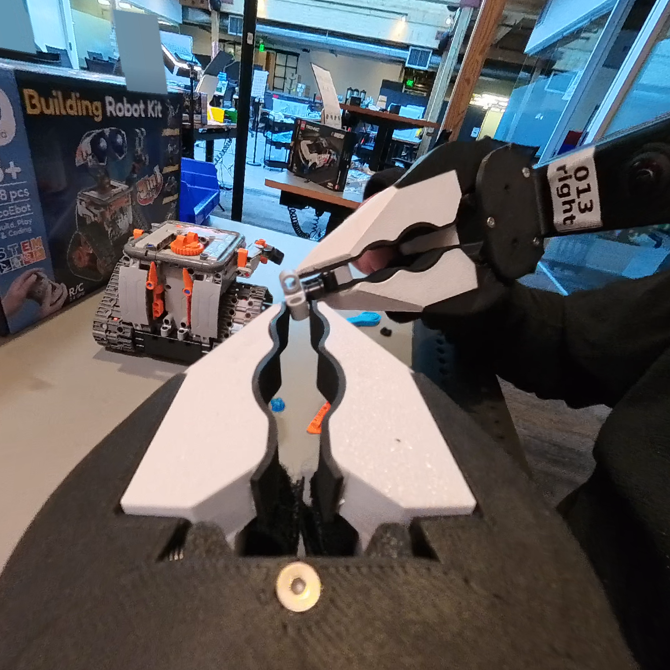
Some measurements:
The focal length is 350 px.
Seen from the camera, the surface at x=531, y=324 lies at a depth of 15 inches.
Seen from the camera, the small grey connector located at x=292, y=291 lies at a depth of 5 inches.
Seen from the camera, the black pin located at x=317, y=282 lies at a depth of 6 inches.
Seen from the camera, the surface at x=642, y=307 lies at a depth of 14 inches.
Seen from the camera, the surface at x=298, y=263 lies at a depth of 25 inches.
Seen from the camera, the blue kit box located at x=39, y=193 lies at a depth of 12 inches.
